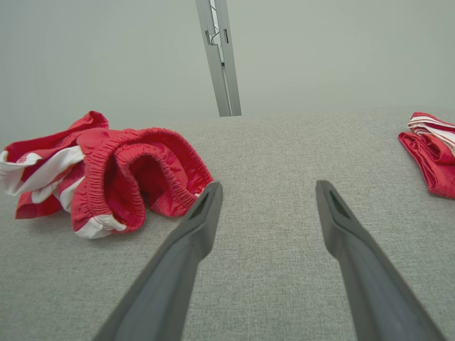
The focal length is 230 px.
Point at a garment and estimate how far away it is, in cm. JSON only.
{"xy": [103, 171], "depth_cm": 19.1}
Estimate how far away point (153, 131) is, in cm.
21.7
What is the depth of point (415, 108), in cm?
44.3
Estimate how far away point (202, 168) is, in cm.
24.5
